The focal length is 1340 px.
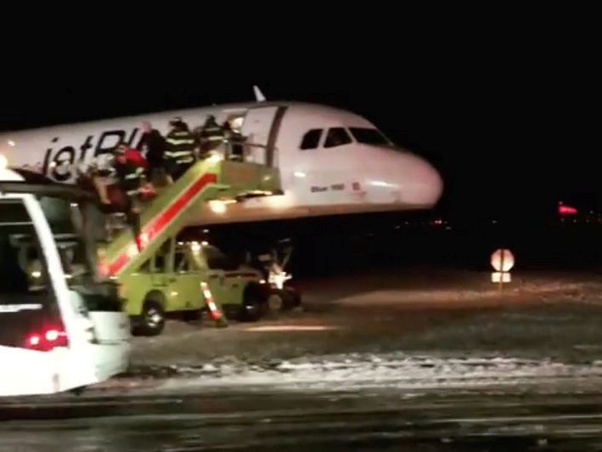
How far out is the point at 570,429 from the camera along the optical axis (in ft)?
38.0

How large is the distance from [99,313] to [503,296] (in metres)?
18.6

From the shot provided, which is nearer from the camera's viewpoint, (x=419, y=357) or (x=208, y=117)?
(x=419, y=357)

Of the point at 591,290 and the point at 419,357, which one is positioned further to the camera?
the point at 591,290

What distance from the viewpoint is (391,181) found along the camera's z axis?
26252 mm

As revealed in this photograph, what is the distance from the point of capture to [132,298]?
2197 cm

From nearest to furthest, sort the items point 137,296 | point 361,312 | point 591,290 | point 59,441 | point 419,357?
point 59,441, point 419,357, point 137,296, point 361,312, point 591,290

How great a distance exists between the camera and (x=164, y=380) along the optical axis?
16139 mm

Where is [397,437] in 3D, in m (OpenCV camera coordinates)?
(0.81, 1.77, 11.20)

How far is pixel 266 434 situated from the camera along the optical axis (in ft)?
37.7

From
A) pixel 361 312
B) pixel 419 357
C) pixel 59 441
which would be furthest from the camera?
pixel 361 312

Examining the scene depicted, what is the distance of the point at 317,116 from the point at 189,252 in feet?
15.7

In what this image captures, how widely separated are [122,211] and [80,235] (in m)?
9.14

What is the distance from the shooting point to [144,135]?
2626 centimetres

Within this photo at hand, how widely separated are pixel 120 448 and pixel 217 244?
22898 millimetres

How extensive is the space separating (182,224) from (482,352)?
7122mm

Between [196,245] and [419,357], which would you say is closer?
[419,357]

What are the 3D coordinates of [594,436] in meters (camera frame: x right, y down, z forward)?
(2.44, 1.75, 11.14)

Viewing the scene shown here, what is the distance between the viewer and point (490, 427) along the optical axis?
38.5 ft

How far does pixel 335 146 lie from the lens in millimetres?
27126

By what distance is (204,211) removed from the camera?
87.9 ft

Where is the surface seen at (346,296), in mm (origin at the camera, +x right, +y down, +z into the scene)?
(1072, 1638, 31360)

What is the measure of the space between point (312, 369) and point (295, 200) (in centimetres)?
1018
